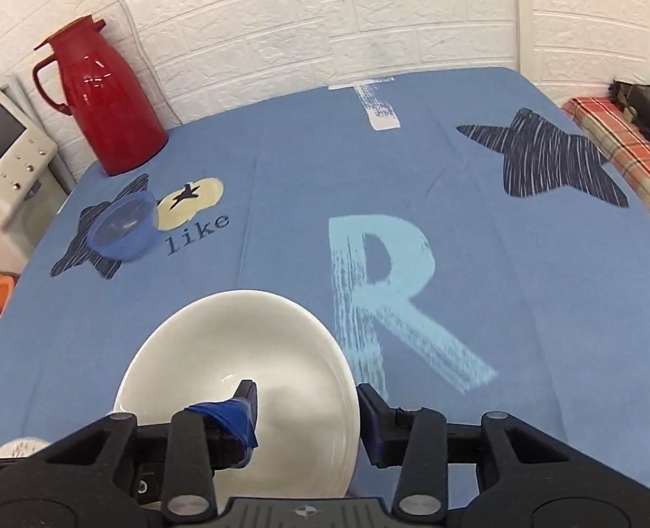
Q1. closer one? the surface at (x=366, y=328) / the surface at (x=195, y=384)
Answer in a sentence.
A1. In the comparison between the surface at (x=366, y=328) and the surface at (x=195, y=384), the closer to the camera is the surface at (x=195, y=384).

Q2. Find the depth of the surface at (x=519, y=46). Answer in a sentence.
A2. From the look of it, the surface at (x=519, y=46) is 0.599 metres from the camera.

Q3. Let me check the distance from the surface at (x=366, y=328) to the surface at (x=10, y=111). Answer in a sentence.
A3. A straight line from the surface at (x=366, y=328) to the surface at (x=10, y=111) would be 0.814 metres long.

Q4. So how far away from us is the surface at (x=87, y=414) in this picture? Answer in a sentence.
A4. From the viewpoint of this photo, the surface at (x=87, y=414) is 0.311 metres away.

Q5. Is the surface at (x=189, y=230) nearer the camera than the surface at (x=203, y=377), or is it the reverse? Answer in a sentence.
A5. In the depth comparison of the surface at (x=189, y=230) and the surface at (x=203, y=377), the closer one is the surface at (x=203, y=377).

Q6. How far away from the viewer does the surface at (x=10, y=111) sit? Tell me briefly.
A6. The surface at (x=10, y=111) is at a depth of 0.576 metres.

